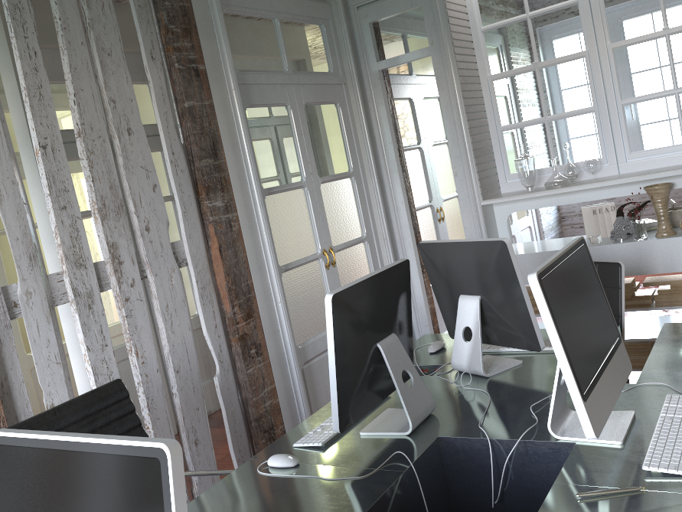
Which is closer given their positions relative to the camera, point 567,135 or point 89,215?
point 567,135

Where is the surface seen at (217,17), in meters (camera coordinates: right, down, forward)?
(-0.59, -1.15, 3.23)

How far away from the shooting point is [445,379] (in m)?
2.47

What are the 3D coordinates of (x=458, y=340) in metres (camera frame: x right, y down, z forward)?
(0.43, 0.31, 2.50)

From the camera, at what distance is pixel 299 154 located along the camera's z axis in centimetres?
377

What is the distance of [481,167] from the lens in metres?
4.10

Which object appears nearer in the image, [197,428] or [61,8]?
[61,8]

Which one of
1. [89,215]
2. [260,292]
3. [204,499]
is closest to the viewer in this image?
[204,499]

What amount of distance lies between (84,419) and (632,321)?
127 inches

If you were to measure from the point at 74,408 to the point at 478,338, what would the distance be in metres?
1.35

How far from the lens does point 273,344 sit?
132 inches

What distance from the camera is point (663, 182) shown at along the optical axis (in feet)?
12.1

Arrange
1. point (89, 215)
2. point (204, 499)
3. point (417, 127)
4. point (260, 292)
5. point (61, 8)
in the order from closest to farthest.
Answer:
1. point (204, 499)
2. point (61, 8)
3. point (260, 292)
4. point (89, 215)
5. point (417, 127)

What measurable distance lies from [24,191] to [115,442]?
1672 mm

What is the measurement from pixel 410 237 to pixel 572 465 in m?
2.80

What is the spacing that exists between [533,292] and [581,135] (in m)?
2.74

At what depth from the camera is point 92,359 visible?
257 centimetres

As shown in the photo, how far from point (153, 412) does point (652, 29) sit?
3260mm

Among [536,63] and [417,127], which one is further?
[417,127]

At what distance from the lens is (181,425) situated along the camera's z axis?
9.52 ft

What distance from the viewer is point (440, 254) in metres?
2.53

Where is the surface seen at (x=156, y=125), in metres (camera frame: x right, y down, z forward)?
(-1.34, -0.95, 4.91)

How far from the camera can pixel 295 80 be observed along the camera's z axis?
3777 mm
